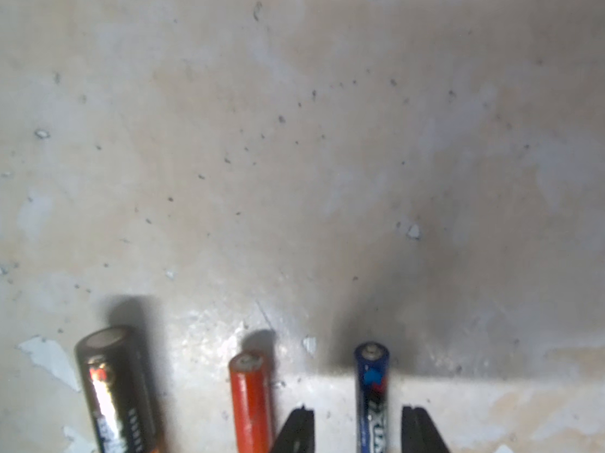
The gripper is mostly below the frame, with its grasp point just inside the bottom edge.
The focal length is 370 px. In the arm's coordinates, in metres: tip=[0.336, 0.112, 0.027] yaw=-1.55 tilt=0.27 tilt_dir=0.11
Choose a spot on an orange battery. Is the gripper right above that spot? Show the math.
Orange battery: at (250, 398)
Going straight down, the gripper lands at: (358, 414)
Offset right in the picture ≈ -0.029 m
Offset up in the picture ≈ 0.005 m
Picture right, in the arm's axes = (cos(yaw), sin(yaw)) = (cos(-1.55), sin(-1.55)) = (0.021, -1.000)
Picture up, in the arm's axes = (-sin(yaw), cos(yaw)) = (1.000, 0.021)
Move = offset right × picture right + offset up × picture up = -0.029 × (0.021, -1.000) + 0.005 × (1.000, 0.021) = (0.004, 0.029) m
New position = tip + move = (0.336, 0.112) + (0.004, 0.029) = (0.340, 0.141) m
Distance to move = √(0.004² + 0.029²) = 0.029 m
Lined up (within 0.02 m)? 0.029 ≥ 0.02, so no
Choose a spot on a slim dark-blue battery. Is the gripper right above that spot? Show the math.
Slim dark-blue battery: at (370, 420)
Going straight down, the gripper lands at: (358, 414)
Offset right in the picture ≈ 0.004 m
Offset up in the picture ≈ -0.001 m
Picture right, in the arm's axes = (cos(yaw), sin(yaw)) = (cos(-1.55), sin(-1.55)) = (0.021, -1.000)
Picture up, in the arm's axes = (-sin(yaw), cos(yaw)) = (1.000, 0.021)
Move = offset right × picture right + offset up × picture up = 0.004 × (0.021, -1.000) + (-0.001) × (1.000, 0.021) = (-0.001, -0.004) m
New position = tip + move = (0.336, 0.112) + (-0.001, -0.004) = (0.335, 0.108) m
Distance to move = √((-0.001)² + (-0.004)²) = 0.004 m
Lined up (within 0.02 m)? 0.004 < 0.02, so yes
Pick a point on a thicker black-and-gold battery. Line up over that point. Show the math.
Thicker black-and-gold battery: at (122, 420)
Going straight down, the gripper lands at: (358, 414)
Offset right in the picture ≈ -0.063 m
Offset up in the picture ≈ 0.000 m
Picture right, in the arm's axes = (cos(yaw), sin(yaw)) = (cos(-1.55), sin(-1.55)) = (0.021, -1.000)
Picture up, in the arm's axes = (-sin(yaw), cos(yaw)) = (1.000, 0.021)
Move = offset right × picture right + offset up × picture up = -0.063 × (0.021, -1.000) + 0.000 × (1.000, 0.021) = (-0.001, 0.063) m
New position = tip + move = (0.336, 0.112) + (-0.001, 0.063) = (0.335, 0.175) m
Distance to move = √((-0.001)² + 0.063²) = 0.063 m
Lined up before the move (within 0.02 m)? 0.063 ≥ 0.02, so no
